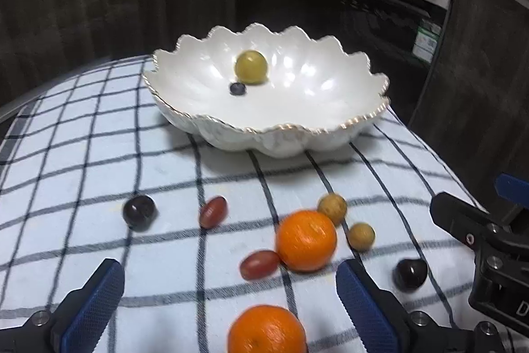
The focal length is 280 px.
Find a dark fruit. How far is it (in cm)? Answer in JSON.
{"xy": [140, 211], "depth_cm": 21.7}
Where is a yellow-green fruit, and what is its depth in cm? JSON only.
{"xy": [252, 67], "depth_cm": 35.4}
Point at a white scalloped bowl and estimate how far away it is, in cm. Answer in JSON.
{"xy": [322, 95], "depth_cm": 35.7}
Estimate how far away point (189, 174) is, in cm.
27.0
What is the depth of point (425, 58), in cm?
40.2
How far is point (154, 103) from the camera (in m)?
0.360
